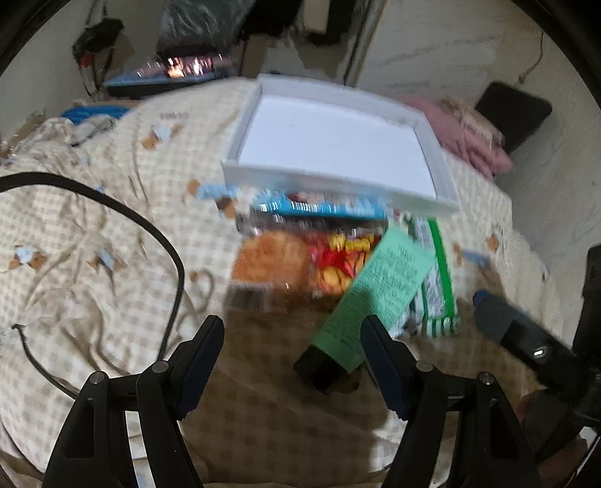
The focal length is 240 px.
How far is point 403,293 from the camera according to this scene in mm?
159

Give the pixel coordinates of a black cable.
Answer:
(162,239)

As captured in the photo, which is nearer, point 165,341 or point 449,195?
point 165,341

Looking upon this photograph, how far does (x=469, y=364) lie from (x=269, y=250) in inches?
8.79

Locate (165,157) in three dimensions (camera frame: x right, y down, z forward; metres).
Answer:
(-0.176, -0.117, 0.262)

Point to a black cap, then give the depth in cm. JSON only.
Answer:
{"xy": [320, 369], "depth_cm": 13.0}

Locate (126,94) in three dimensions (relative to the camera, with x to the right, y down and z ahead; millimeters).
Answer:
(-594, -539, 534)

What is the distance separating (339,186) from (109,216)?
0.908ft

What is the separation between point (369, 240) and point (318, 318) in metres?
0.08

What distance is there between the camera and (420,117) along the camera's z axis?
1.005 ft

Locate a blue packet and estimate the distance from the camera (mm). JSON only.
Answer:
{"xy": [321, 207], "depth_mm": 204}

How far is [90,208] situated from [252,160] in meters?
0.23

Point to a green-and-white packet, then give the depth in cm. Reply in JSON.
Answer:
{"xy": [437, 280], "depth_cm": 19.6}

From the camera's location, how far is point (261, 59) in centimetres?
133.8

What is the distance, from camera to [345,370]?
0.13 m

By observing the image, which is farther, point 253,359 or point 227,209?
point 227,209

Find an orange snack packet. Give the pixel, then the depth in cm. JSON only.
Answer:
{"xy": [275, 269], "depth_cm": 15.8}

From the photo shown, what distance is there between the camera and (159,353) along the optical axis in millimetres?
134

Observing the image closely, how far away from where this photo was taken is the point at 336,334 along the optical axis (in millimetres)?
139

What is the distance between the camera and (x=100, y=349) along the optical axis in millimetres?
124

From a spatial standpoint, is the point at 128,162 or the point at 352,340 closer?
the point at 352,340

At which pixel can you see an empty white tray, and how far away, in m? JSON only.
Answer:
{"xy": [336, 145], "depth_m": 0.280}

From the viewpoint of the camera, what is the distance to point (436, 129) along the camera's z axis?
0.59 metres
